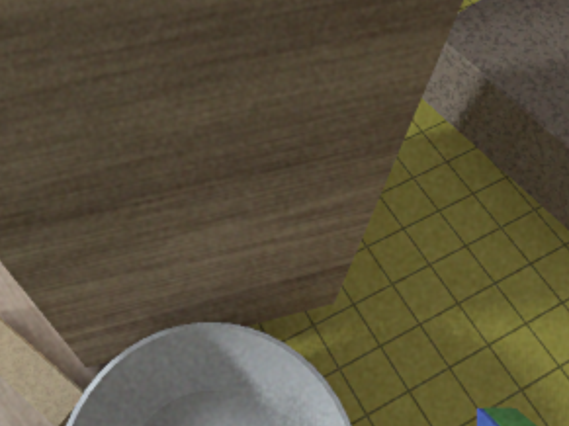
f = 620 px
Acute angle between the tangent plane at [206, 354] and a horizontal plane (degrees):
62 degrees
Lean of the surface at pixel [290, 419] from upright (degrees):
37 degrees
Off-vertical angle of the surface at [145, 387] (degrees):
32 degrees
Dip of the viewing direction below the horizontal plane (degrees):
62 degrees
